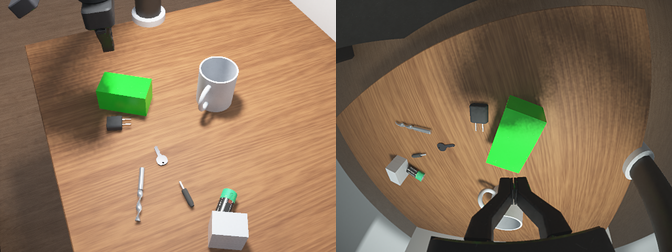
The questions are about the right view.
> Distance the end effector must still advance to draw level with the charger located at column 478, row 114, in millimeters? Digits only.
135
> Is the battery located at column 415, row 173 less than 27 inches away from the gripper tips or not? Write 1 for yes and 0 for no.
1
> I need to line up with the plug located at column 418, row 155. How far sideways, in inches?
8.3 to the left
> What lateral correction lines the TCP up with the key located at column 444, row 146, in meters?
0.130 to the left
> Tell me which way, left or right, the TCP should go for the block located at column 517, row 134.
right
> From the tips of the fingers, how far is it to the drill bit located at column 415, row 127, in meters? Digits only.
0.255
